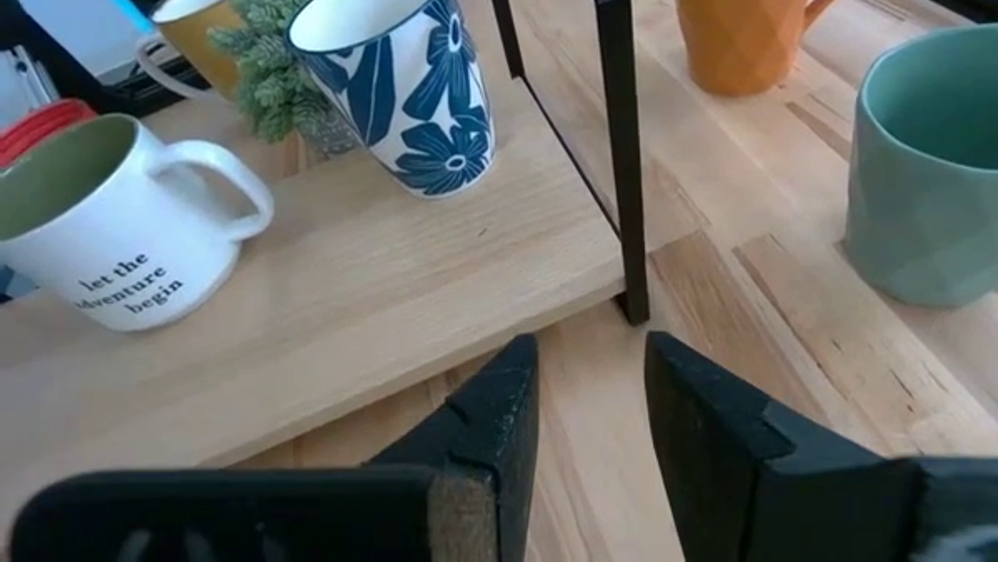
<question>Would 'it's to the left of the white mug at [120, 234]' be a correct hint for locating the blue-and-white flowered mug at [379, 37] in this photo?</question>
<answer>No</answer>
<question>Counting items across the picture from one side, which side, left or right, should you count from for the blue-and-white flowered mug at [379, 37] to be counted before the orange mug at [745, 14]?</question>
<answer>Left</answer>
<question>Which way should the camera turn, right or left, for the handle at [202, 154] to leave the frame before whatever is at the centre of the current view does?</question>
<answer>Right</answer>
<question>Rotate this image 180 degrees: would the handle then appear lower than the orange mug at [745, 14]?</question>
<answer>No</answer>
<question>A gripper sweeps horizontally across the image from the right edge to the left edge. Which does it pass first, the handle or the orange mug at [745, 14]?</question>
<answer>The orange mug</answer>
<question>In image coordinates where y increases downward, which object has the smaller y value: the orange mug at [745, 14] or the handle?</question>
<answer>The orange mug</answer>
